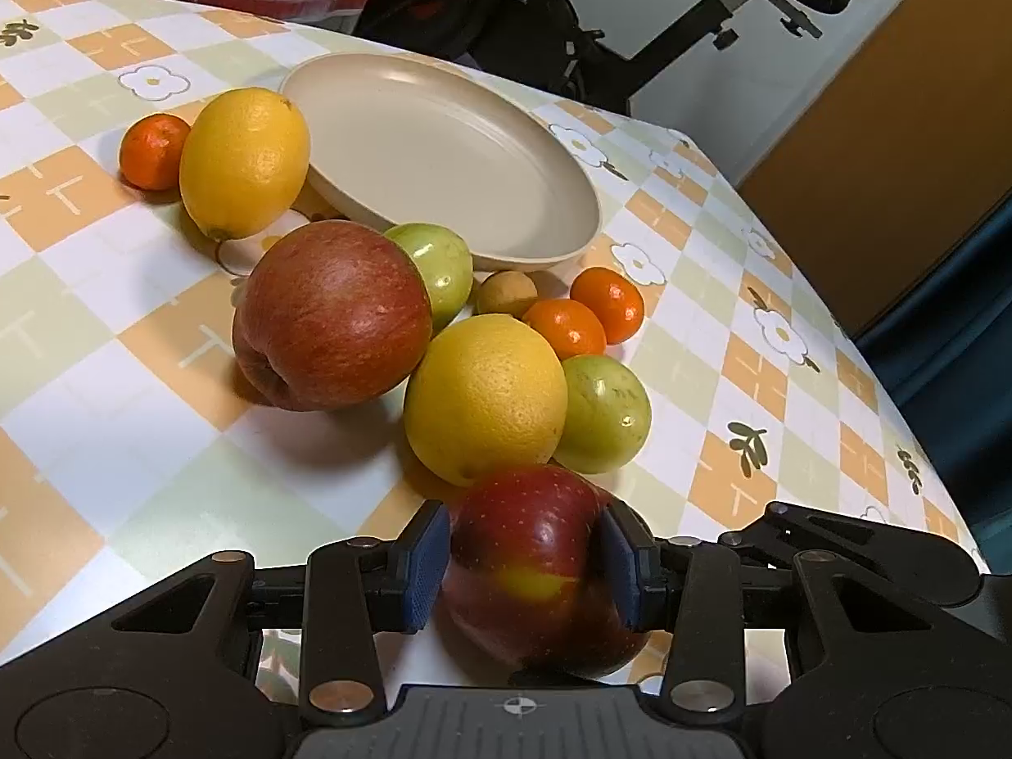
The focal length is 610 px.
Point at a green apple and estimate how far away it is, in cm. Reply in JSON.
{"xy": [608, 411], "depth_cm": 22.7}
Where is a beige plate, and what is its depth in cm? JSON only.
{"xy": [408, 141], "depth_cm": 34.0}
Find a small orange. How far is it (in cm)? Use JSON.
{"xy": [154, 141], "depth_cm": 21.3}
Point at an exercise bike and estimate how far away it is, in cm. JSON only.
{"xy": [440, 1], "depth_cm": 118.2}
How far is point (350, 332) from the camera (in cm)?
16.8
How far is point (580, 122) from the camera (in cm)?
51.7
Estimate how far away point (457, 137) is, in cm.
37.1
